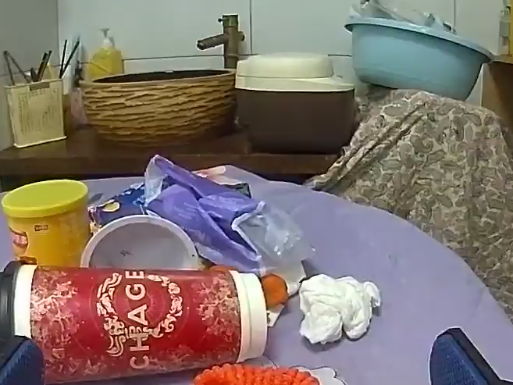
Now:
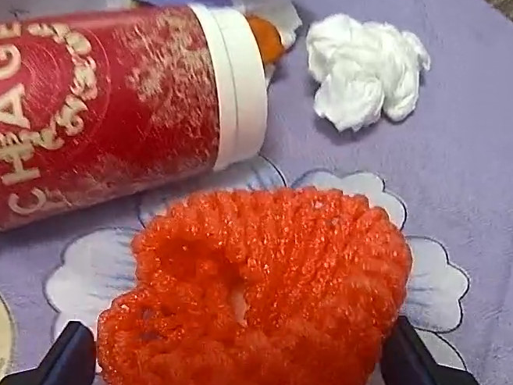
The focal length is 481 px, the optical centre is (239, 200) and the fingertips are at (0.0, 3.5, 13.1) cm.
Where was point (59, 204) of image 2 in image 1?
[155, 367]
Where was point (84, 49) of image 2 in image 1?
[177, 291]
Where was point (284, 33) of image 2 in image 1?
[291, 284]
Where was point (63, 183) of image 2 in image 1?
[159, 356]
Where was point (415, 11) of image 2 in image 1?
[388, 263]
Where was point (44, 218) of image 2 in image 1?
[144, 374]
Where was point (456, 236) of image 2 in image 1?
out of view
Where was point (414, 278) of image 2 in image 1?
out of view
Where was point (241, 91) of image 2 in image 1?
[254, 322]
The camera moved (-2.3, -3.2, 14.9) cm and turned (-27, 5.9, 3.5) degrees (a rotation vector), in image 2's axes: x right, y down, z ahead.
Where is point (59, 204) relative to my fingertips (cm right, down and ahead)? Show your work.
Same point in image 1: (155, 367)
Lens distortion: too large to triangulate
Depth ≈ 15.1 cm
Right of the camera ≈ -5.9 cm
Down from the camera ≈ 0.2 cm
From the fingertips = (right, down, depth) - fingertips = (-5.9, 0.2, 15.1) - (0.0, 3.5, 13.1) = (-5.9, -3.3, 2.0) cm
Between the fingers? no
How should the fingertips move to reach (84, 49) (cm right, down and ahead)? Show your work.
Same point in image 1: (177, 291)
Lens distortion: too large to triangulate
Depth ≈ 13.7 cm
Right of the camera ≈ -4.7 cm
Down from the camera ≈ -4.6 cm
From the fingertips = (right, down, depth) - fingertips = (-4.7, -4.6, 13.7) - (0.0, 3.5, 13.1) = (-4.7, -8.1, 0.6) cm
Between the fingers? no
